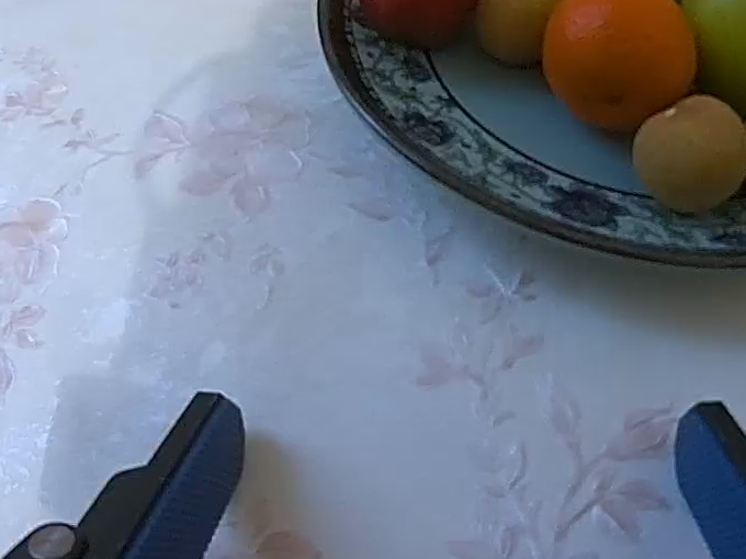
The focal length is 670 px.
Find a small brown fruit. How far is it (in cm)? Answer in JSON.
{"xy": [688, 155], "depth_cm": 13.1}
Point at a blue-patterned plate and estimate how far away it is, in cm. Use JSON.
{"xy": [486, 129], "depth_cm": 15.7}
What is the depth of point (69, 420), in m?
0.119
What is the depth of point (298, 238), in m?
0.146
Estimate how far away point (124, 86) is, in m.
0.177
